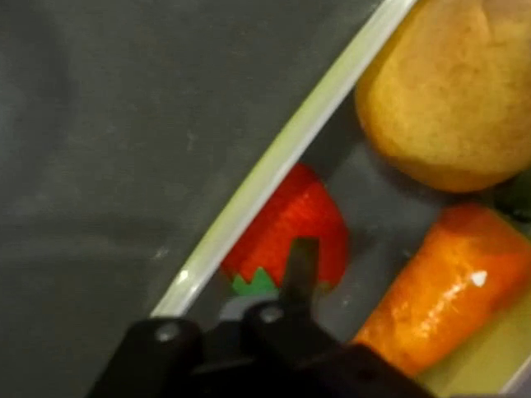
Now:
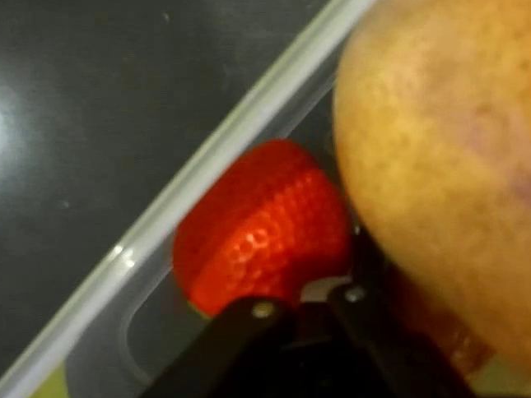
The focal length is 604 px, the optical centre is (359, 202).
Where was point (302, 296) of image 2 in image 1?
moved
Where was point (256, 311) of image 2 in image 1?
on the gripper
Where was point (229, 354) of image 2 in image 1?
on the gripper
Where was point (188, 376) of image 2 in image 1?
on the gripper
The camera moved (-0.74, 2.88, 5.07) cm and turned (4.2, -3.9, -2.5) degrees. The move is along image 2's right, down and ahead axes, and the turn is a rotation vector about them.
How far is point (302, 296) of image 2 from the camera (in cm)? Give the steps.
Match in image 1: it moved, so can't triangulate
Estimated depth ≈ 13.9 cm
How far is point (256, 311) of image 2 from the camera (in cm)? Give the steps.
Match in image 1: it moves with the camera, so can't triangulate
Estimated depth ≈ 11.5 cm
